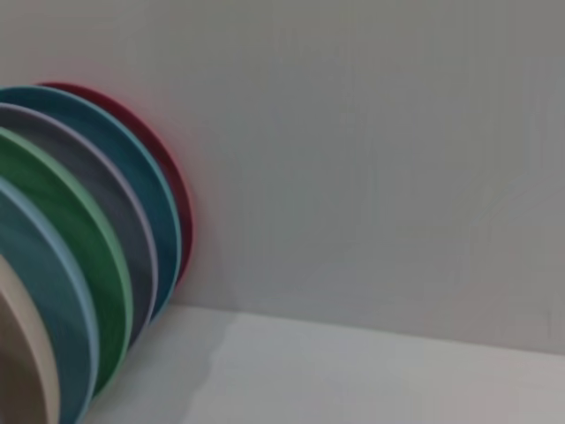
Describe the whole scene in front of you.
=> Several round plates in different colours stand on edge, overlapping one another on the left side of the view. They are on a white surface in front of a plain pale grey wall. The rest of the surface in view is empty.
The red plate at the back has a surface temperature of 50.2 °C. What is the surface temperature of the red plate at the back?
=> The red plate at the back has a surface temperature of 50.2 °C.
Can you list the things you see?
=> I see a row of different-coloured plates, a white surface and a plain pale wall.
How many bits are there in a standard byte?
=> Eight bits
Figure out whether the surface at 193,176 or the surface at 357,92 is nearer the camera.
=> surface at 357,92
Estimate depth: the crimson plate seen at 167,176. Report lengths in inches. Number only.
=> 14.9
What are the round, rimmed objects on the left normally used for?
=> Serving food
